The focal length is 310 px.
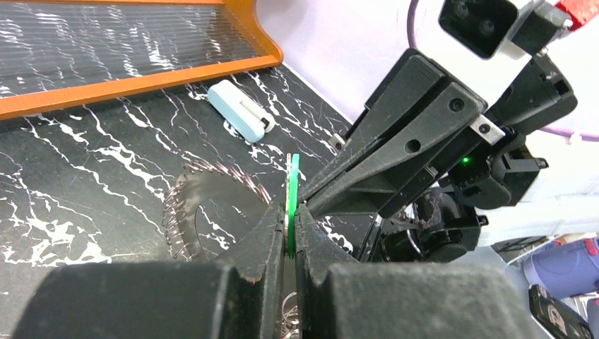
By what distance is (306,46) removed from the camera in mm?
647

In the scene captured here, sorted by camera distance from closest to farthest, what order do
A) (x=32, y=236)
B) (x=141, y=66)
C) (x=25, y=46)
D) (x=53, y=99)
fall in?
(x=32, y=236)
(x=53, y=99)
(x=25, y=46)
(x=141, y=66)

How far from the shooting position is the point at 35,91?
0.333 m

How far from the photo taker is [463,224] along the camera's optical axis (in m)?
0.357

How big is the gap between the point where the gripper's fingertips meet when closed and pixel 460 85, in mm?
125

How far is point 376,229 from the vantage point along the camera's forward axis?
0.493 meters

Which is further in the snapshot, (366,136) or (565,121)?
(565,121)

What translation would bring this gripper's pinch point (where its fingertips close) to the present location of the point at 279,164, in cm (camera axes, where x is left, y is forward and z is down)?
(2.0, 31.4, -2.9)

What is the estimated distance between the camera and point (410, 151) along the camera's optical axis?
0.179 meters

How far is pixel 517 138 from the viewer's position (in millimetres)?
253

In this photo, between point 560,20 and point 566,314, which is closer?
point 560,20

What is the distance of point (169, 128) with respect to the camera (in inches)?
15.67

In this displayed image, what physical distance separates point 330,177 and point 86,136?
30.0cm

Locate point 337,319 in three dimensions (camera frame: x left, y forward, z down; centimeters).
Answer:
(-0.5, 3.2, 1.5)

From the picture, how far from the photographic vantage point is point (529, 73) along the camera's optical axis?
0.694ft

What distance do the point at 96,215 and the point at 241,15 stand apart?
0.468 metres

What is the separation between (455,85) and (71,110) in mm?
385

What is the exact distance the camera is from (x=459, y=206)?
14.60 inches

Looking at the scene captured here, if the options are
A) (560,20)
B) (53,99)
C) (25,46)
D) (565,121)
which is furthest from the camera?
(565,121)

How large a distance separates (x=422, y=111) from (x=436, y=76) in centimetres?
2.2

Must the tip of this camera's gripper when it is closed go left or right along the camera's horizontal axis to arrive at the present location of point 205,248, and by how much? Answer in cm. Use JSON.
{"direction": "left", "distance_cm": 9.5}

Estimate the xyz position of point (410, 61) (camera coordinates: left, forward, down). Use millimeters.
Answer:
(-70, 181, -66)

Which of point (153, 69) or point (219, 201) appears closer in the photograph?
point (219, 201)

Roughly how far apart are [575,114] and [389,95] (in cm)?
50.4

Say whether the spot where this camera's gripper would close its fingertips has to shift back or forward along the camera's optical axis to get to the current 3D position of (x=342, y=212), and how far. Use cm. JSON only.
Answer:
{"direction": "forward", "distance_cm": 5.3}

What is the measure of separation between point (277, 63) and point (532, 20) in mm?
478

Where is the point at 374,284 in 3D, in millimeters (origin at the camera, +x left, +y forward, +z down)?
(-9, 32, 12)
